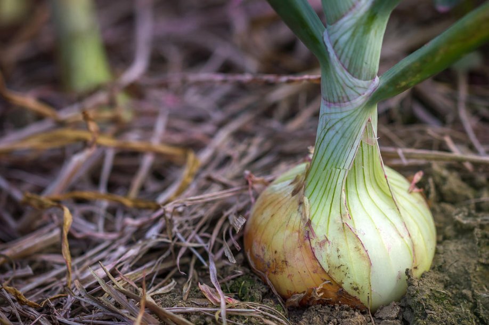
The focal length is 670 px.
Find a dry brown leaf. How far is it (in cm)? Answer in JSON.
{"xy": [105, 197], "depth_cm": 37.2}
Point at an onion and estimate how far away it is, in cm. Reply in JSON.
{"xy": [341, 236], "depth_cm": 28.5}
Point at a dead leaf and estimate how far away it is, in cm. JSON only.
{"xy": [215, 295], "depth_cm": 30.2}
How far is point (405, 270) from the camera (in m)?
0.29
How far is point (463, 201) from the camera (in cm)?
35.7
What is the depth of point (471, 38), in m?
0.25
